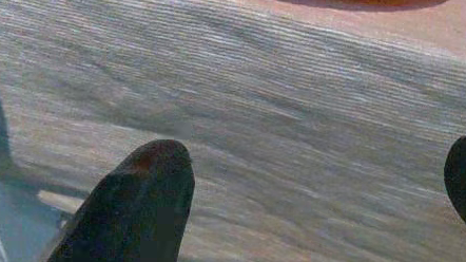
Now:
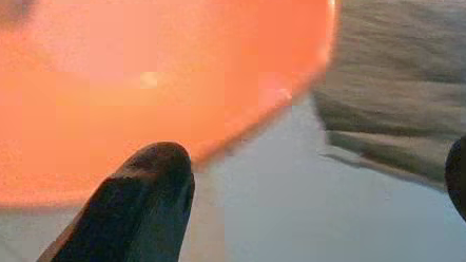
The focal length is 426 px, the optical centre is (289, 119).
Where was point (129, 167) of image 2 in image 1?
on the gripper
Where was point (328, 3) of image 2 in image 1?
out of view
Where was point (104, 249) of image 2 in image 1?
on the gripper
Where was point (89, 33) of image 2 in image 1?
out of view
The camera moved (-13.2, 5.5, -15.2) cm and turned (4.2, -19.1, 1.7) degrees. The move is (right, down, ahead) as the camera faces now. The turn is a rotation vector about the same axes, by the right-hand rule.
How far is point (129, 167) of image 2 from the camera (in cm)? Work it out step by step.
Match in image 1: it moves with the camera, so can't triangulate
Depth ≈ 8.3 cm
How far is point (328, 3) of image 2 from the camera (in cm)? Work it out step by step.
Match in image 1: out of view, so can't triangulate
Depth ≈ 16.5 cm
